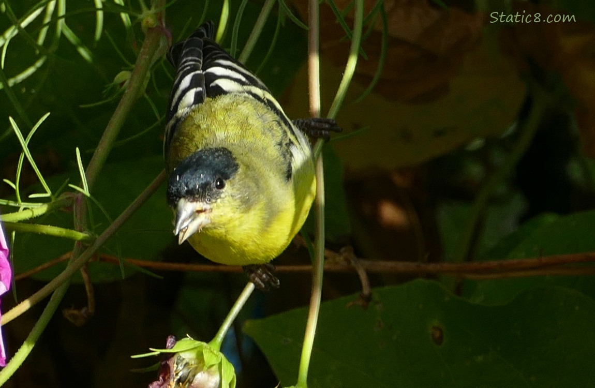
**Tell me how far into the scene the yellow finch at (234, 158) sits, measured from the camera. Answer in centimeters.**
31.6 centimeters

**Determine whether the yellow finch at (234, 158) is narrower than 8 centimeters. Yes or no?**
yes

